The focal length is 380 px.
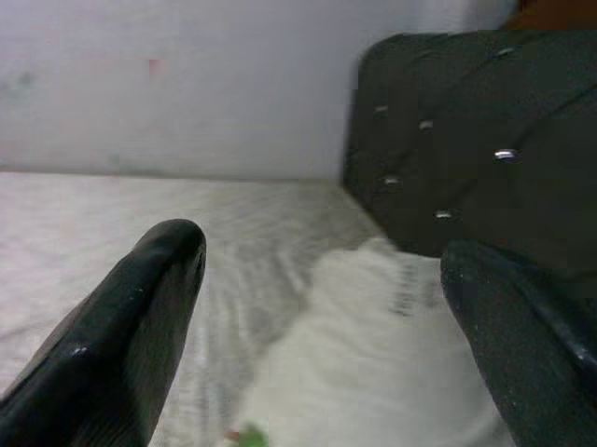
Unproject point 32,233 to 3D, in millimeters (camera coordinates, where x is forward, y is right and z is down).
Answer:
(926, -662, 29)

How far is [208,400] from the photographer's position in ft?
1.837

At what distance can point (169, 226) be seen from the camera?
0.304 feet

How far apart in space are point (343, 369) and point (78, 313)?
0.423 meters

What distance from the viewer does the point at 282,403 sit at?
0.422 meters

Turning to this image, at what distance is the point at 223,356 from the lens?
2.105 ft

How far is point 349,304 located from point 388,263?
0.138 m

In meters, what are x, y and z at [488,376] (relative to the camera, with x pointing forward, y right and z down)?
(0.083, 0.041, 0.034)

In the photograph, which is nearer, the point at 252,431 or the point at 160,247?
the point at 160,247

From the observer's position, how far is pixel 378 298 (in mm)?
563

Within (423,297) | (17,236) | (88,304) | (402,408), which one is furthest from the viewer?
(17,236)

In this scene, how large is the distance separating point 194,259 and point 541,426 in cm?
7.8

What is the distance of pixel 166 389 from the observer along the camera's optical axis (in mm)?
80

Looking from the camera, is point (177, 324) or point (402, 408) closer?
point (177, 324)

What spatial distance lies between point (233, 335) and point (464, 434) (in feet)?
1.380

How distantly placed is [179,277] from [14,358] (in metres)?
0.692

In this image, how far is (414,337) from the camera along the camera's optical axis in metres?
0.492

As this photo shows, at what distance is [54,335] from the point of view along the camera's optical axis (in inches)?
2.36

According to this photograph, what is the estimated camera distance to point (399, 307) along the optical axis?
0.544 metres

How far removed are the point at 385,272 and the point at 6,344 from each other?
0.631 metres

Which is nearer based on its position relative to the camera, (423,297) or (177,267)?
(177,267)

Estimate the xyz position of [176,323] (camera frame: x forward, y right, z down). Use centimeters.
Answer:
(8.3, -2.7, 2.2)

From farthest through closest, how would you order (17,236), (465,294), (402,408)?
(17,236), (402,408), (465,294)
